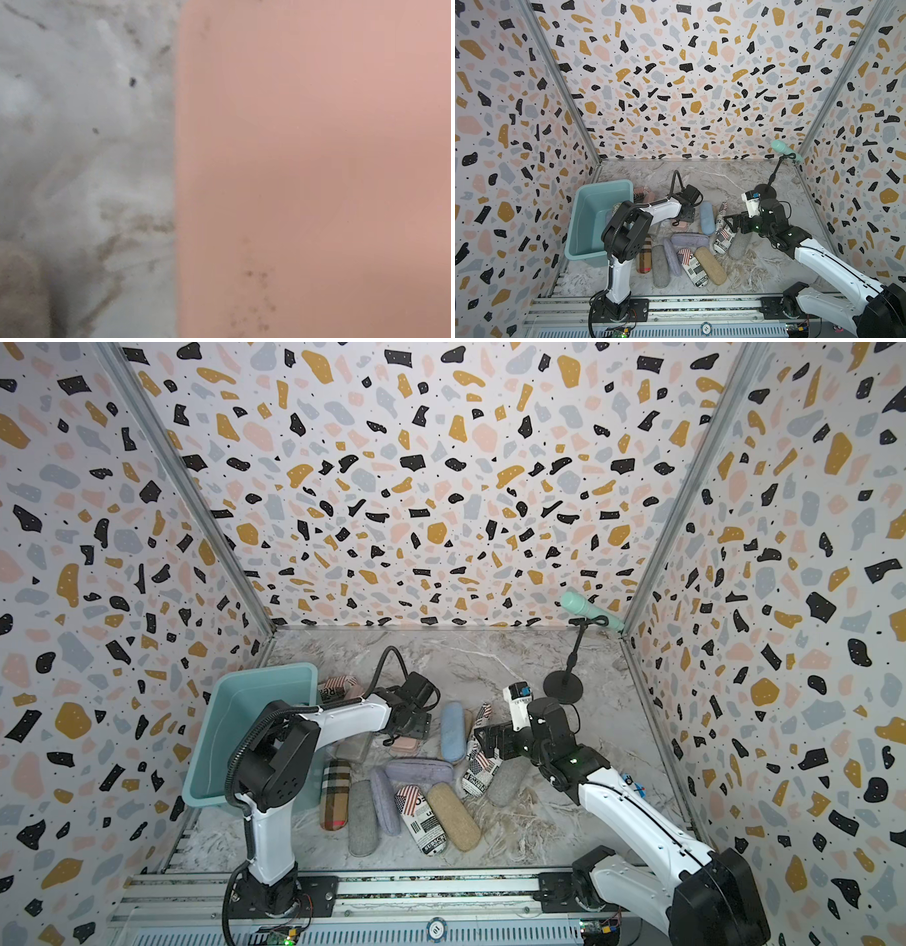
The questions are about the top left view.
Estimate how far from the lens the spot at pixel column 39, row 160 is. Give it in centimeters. ~12.8 centimeters
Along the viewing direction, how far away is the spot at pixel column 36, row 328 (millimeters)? ~122 millimeters
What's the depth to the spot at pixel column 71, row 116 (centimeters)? ~12.5 centimeters
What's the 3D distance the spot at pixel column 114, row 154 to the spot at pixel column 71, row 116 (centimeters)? ~1.4 centimeters
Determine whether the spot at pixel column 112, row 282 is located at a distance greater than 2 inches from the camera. Yes
